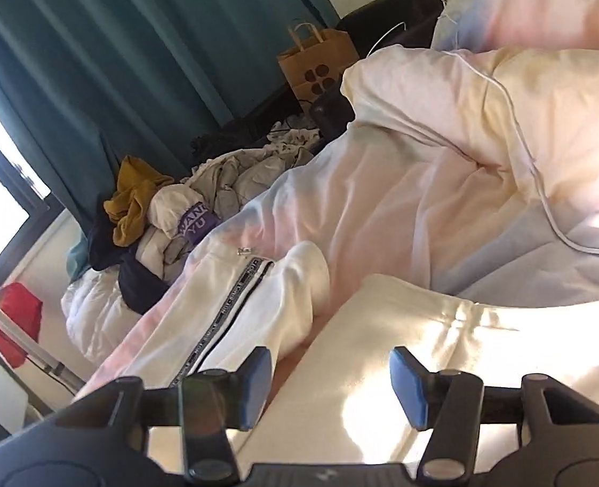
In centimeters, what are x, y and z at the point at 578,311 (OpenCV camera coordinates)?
(17.1, 4.0, 19.7)

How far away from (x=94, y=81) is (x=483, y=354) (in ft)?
4.99

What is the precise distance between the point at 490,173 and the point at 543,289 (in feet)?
0.56

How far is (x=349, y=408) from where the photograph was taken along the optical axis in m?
0.26

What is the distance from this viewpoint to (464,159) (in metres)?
0.41

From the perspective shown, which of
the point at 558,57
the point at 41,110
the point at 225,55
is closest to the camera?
the point at 558,57

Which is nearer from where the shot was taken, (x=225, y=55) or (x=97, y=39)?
(x=97, y=39)

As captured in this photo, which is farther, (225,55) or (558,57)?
(225,55)

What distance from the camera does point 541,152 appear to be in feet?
1.00

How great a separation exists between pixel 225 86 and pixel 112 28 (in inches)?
20.94

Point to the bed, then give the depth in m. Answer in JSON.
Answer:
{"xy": [429, 181], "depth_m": 0.382}

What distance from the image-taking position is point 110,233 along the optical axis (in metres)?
1.14

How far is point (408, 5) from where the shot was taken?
1.12 m

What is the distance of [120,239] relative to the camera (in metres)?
1.09

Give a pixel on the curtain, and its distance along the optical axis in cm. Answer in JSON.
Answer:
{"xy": [109, 37], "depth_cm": 124.3}

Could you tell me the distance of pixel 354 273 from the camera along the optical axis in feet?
1.18

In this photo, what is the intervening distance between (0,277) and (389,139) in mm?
1614

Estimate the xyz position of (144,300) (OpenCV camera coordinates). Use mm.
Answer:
(-413, 146, 991)

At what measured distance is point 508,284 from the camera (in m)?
0.27
